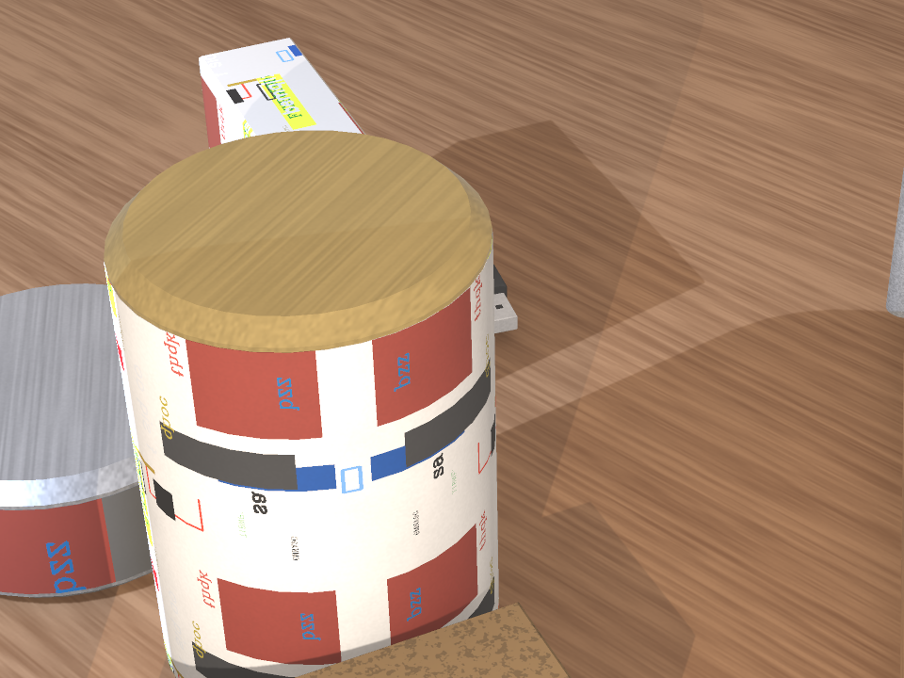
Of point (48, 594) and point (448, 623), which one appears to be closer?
point (448, 623)

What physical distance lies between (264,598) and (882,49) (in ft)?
1.19

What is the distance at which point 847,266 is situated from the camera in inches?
21.32

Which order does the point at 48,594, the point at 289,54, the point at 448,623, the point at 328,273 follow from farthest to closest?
the point at 289,54
the point at 48,594
the point at 448,623
the point at 328,273

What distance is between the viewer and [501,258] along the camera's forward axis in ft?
1.80

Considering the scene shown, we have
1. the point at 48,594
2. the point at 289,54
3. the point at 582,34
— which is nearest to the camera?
the point at 48,594

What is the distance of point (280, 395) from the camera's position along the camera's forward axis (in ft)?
1.12

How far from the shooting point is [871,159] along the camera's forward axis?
589 millimetres

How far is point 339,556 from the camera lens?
0.36 meters

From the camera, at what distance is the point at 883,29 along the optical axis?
659 mm

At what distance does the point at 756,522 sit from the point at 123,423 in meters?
0.15

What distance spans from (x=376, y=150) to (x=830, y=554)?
0.488ft

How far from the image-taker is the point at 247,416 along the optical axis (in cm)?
34.6

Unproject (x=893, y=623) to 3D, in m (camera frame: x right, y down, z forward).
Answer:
(0.098, 0.063, 0.426)

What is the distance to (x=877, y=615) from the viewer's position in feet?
1.40

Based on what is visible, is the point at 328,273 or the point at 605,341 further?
the point at 605,341

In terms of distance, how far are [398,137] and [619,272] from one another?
102 mm

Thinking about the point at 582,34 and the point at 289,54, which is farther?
the point at 582,34

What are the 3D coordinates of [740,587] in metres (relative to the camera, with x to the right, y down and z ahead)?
(0.066, 0.057, 0.436)

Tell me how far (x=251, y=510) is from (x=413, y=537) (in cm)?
3.3

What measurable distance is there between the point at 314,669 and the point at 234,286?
0.279 feet

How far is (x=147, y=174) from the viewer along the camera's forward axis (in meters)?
0.59

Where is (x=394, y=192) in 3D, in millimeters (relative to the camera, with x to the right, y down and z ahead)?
(-11, -28, 369)
